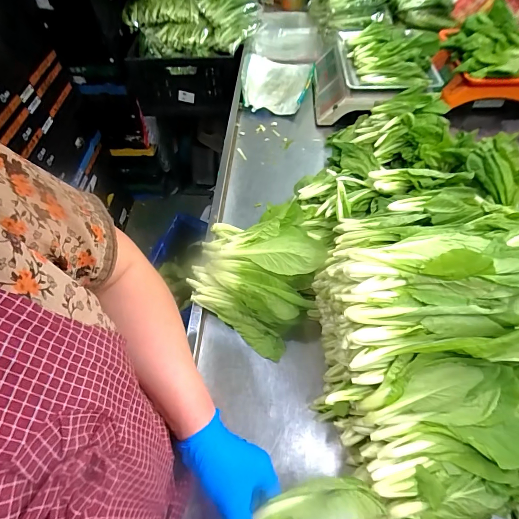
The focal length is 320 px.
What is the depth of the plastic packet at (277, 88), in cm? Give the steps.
Edge pixels: (241, 71), (310, 83)
True span ≈ 22.4 cm
Apparent span = sqrt((310 - 241)^2 + (83 - 71)^2) = 70 px
Depth = focal length * true span / apparent span = 320 * 22.4 / 70 = 102.4 cm
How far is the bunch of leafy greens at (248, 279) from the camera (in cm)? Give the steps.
Edge pixels: (295, 198), (216, 316)
True span ≈ 27.1 cm
Apparent span = sqrt((295 - 216)^2 + (316 - 198)^2) = 142 px
Depth = focal length * true span / apparent span = 320 * 27.1 / 142 = 61.1 cm
